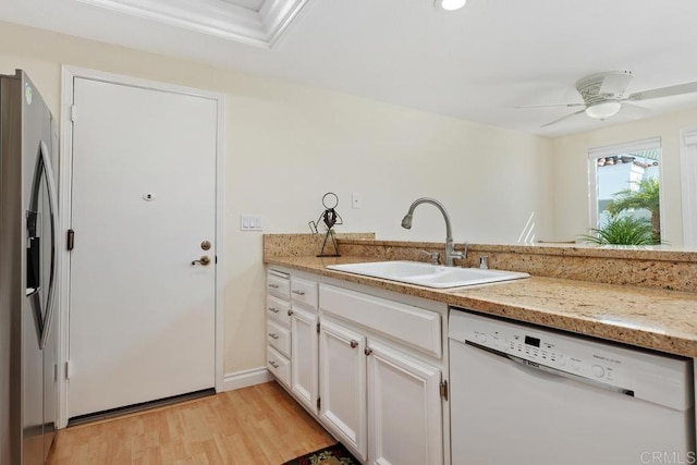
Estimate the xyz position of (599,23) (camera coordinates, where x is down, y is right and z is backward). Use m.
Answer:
(-1.15, 1.38, -1.99)

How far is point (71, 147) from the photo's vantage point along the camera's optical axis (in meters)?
1.97

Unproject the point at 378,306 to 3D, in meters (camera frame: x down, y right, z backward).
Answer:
(0.28, 0.11, -1.37)

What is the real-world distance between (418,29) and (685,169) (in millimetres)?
3333

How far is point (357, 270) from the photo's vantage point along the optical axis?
1743 mm

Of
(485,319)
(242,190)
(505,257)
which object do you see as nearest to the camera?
(485,319)

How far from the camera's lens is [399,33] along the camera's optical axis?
2.06 metres

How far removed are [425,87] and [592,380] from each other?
2.56 meters

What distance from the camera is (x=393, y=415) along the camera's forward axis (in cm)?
130

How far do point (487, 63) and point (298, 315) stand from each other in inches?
81.1

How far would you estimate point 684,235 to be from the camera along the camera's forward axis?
3.60m

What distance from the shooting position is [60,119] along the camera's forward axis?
1.95 metres

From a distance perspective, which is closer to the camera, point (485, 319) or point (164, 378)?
point (485, 319)

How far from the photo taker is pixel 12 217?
1.10 metres

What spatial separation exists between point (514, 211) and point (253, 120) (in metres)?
3.05

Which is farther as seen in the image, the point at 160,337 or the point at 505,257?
the point at 160,337

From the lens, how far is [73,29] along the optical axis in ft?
6.43

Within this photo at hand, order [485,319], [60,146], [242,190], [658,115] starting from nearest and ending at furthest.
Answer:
[485,319]
[60,146]
[242,190]
[658,115]

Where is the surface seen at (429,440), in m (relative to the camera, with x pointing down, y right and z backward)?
(0.66, 0.26, -1.15)

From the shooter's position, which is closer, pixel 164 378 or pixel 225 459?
pixel 225 459

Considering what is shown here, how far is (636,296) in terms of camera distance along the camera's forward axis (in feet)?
3.34

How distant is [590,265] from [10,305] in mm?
1910

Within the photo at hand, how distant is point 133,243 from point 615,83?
135 inches
